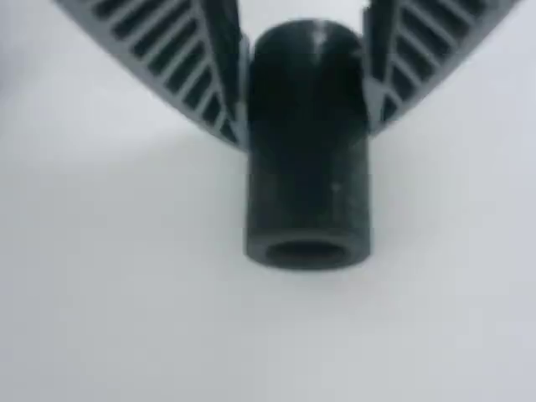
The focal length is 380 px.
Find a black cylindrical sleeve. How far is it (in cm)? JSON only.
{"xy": [307, 167], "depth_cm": 8.0}
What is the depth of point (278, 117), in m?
0.084
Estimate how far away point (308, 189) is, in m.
0.079
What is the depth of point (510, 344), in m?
0.143
